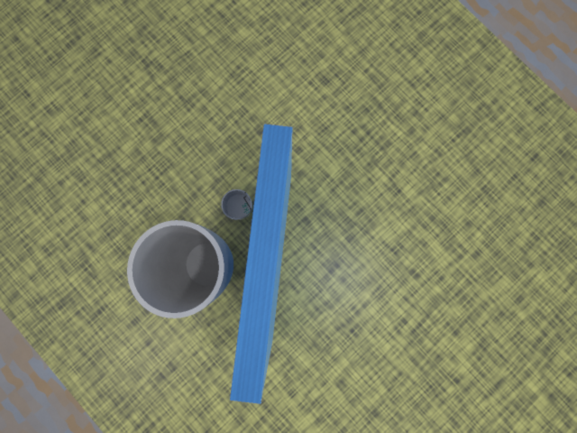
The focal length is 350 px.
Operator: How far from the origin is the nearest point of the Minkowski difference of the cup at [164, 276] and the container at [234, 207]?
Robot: About 27 millimetres.
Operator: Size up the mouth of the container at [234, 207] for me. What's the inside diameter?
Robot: About 33 millimetres.
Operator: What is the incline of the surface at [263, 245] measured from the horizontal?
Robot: About 0°.
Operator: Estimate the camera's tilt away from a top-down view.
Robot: About 6°.
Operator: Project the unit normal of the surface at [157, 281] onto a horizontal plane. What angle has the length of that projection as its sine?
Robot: About 86°.
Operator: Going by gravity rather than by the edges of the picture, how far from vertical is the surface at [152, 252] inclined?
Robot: About 2°.
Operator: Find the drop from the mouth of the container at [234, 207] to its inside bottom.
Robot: About 20 millimetres.
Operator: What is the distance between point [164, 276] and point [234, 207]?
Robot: About 116 millimetres.
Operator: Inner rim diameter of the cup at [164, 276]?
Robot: About 76 millimetres.
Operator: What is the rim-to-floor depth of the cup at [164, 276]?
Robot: About 120 millimetres.
